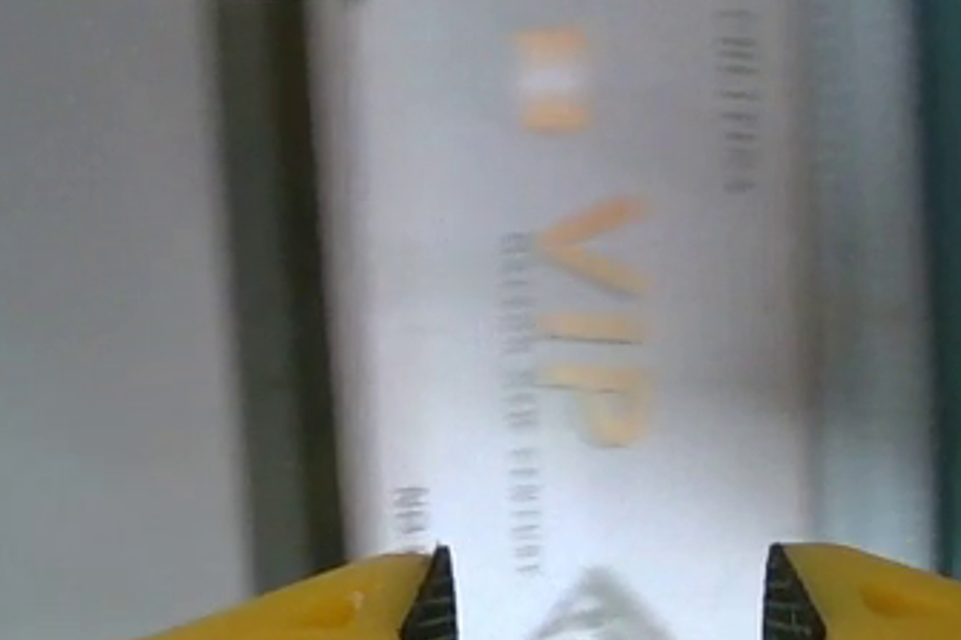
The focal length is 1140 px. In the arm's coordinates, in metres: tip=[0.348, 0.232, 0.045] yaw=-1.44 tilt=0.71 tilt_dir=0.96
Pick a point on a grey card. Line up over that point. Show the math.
Grey card: pixel (615, 322)
Spot straight below the gripper: (762, 515)
Error right in the picture ≈ -0.018 m
Error up in the picture ≈ 0.019 m
Picture right, in the arm's axes = (cos(yaw), sin(yaw)) = (cos(-1.44), sin(-1.44)) = (0.130, -0.991)
Picture up, in the arm's axes = (-sin(yaw), cos(yaw)) = (0.991, 0.130)
Move = error right × picture right + error up × picture up = -0.018 × (0.130, -0.991) + 0.019 × (0.991, 0.130) = (0.016, 0.020) m
Goal = tip + move = (0.348, 0.232) + (0.016, 0.020) = (0.364, 0.252) m
Distance to move = √(0.016² + 0.020²) = 0.026 m
Lined up to begin with (within 0.02 m)? 0.026 ≥ 0.02, so no
